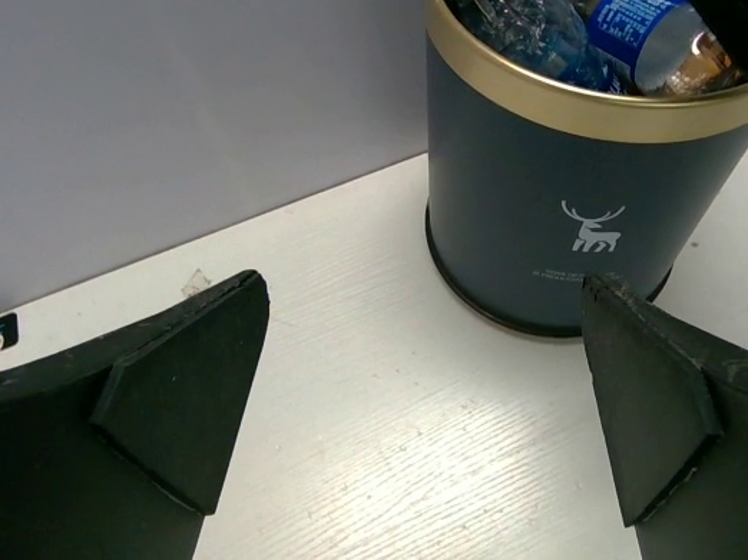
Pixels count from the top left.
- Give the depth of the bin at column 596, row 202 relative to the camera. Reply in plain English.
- 32.2 cm from the camera.
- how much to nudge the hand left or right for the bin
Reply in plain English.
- Estimate: 9.3 cm to the right.
